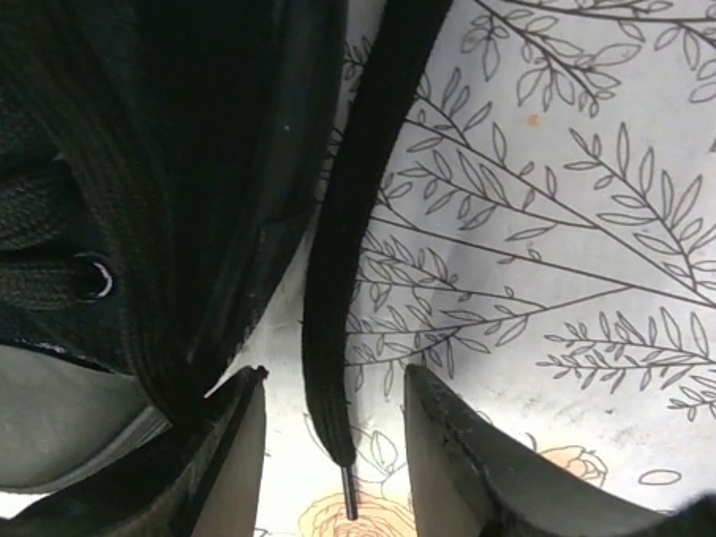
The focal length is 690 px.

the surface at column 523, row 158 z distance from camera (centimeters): 12.5
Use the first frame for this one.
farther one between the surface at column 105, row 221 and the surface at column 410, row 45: surface at column 410, row 45
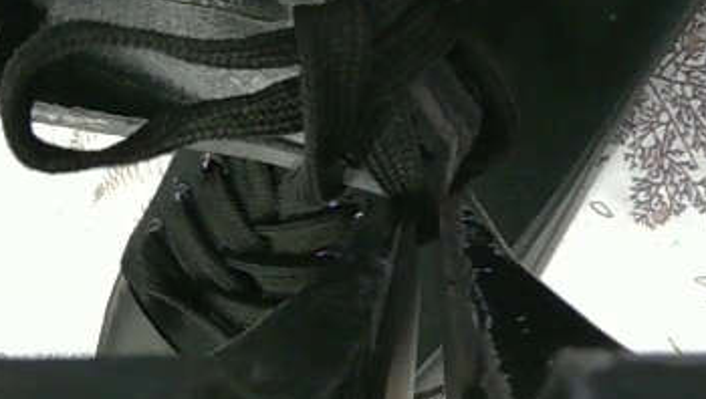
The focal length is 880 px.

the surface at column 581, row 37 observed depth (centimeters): 15.1
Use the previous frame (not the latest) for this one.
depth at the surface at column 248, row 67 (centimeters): 9.8
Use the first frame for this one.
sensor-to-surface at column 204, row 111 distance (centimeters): 9.8
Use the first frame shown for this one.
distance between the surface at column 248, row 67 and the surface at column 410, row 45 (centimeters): 3.4
